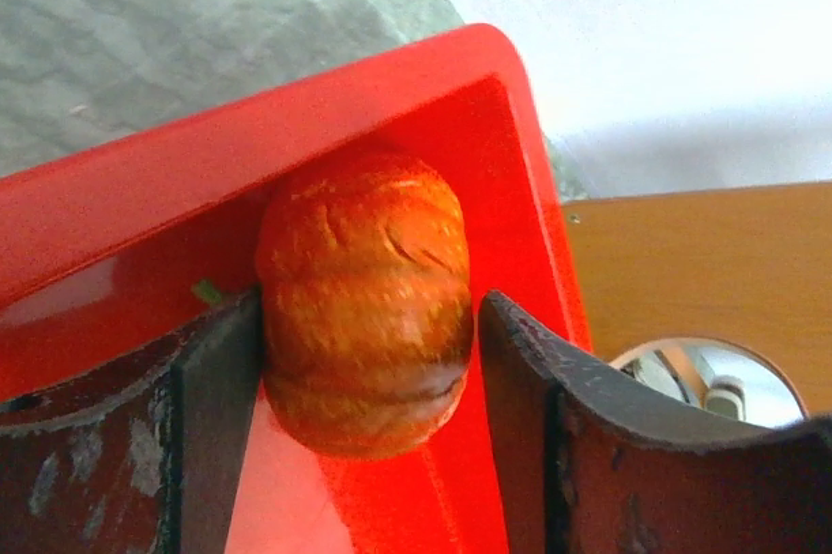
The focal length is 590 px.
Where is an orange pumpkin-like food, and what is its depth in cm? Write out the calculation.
Pixel: (360, 257)
Opposite edges: (354, 152), (376, 458)
Size in pixels = √((376 − 354)² + (458 − 152)²) = 307 px
Real size ≈ 7.0 cm
Distance from the camera = focal length × real size / size in pixels = 590 × 7.0 / 307 = 13.5 cm
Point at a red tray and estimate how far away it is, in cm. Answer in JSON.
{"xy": [11, 282], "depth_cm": 6.6}
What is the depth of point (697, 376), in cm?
48.4
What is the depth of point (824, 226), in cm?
24.2
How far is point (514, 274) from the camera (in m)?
0.180
